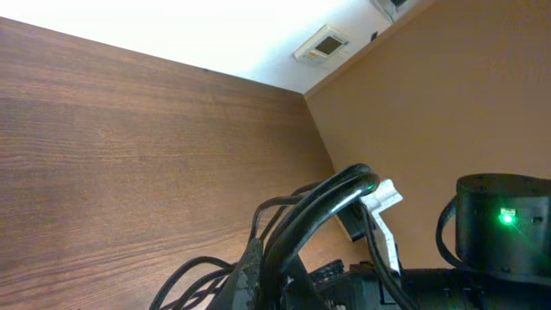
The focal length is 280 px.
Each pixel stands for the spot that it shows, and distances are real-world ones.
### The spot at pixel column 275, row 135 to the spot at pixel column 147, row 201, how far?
42.6 centimeters.

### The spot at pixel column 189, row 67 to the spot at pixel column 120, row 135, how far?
27.5 centimeters.

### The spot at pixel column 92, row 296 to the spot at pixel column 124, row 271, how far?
4.6 centimeters.

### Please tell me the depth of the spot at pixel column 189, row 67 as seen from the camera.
67.9 centimeters.

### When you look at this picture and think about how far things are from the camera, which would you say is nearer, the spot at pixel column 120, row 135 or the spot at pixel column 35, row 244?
The spot at pixel column 35, row 244.

